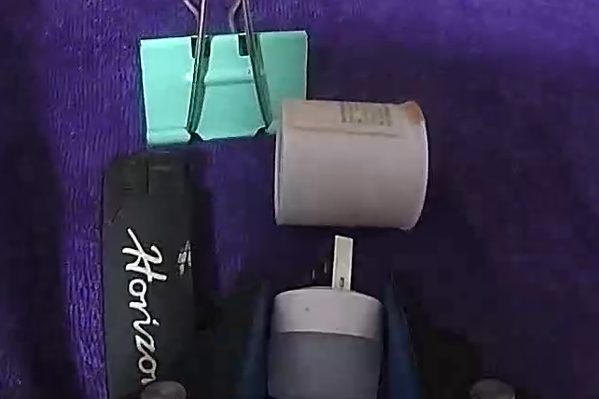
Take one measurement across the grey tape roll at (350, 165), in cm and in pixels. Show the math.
True size ≈ 3.3 cm
Edges: (275, 163), (428, 167)
Size in the image = √((428 − 275)² + (167 − 163)²) = 153 px
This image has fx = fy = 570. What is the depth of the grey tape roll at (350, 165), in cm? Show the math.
Depth = focal length × true size / size in the image = 570 × 3.3 / 153 = 12.3 cm
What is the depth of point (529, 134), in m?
0.163
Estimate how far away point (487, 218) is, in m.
0.147
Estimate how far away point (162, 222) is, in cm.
12.1
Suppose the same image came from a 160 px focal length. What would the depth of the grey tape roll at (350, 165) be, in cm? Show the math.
Depth = focal length × true size / size in the image = 160 × 3.3 / 153 = 3.5 cm
